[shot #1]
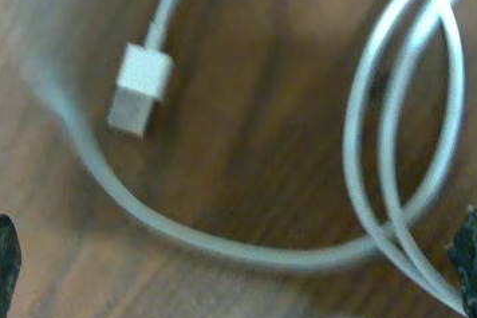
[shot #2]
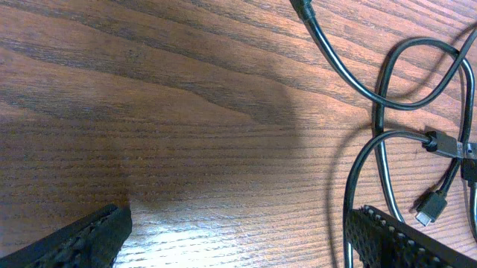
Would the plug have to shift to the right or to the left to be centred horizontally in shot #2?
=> left
